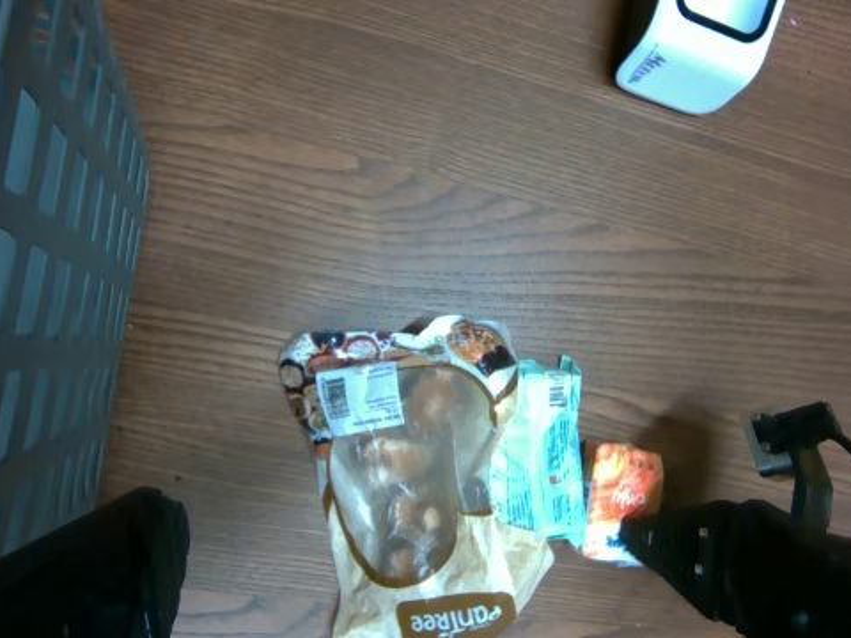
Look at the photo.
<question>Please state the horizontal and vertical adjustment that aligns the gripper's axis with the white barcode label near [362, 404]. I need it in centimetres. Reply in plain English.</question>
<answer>It's 5.4 cm to the left and 12.2 cm down.</answer>
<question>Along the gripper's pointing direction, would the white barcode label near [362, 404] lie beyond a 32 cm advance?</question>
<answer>Nope.</answer>
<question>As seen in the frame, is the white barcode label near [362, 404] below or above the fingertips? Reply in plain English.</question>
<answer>In the frame, the white barcode label near [362, 404] is above the fingertips.</answer>
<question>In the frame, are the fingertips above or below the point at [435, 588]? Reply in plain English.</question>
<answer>The fingertips appear above the point at [435, 588] in the frame.</answer>
